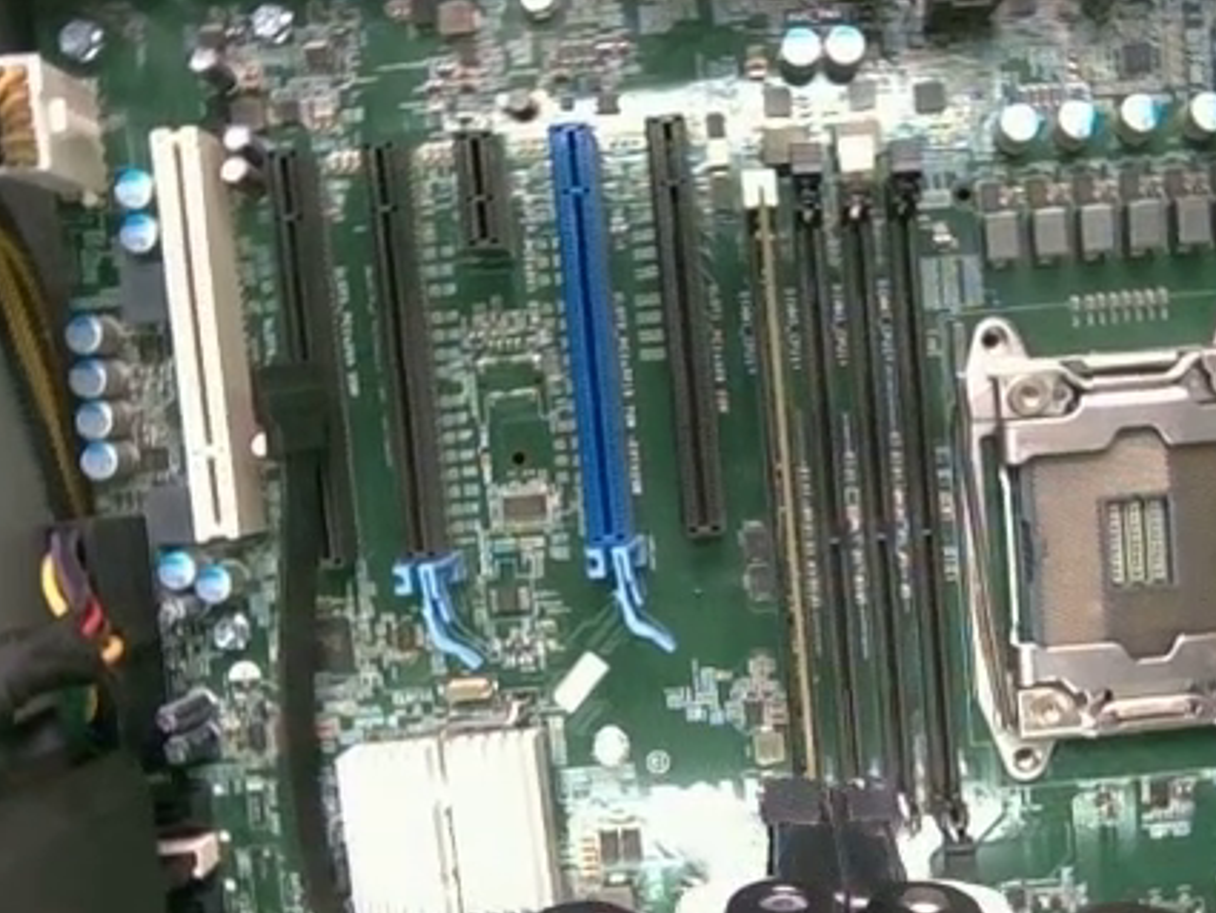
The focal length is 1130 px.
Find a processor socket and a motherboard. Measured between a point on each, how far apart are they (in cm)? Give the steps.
Processor socket: at (1131, 476), depth: about 24.9 cm
Motherboard: at (928, 347), depth: about 24.9 cm
Difference across the image: about 5.3 cm
Depth difference = 24.9 - 24.9 = 0.0 cm
Total distance = sqrt(difference across the image^2 + depth difference^2) = sqrt(5.3^2 + 0.0^2) = 5.3 cm
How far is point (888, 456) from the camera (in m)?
0.250
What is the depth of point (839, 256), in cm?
24.8
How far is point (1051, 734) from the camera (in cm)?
25.2
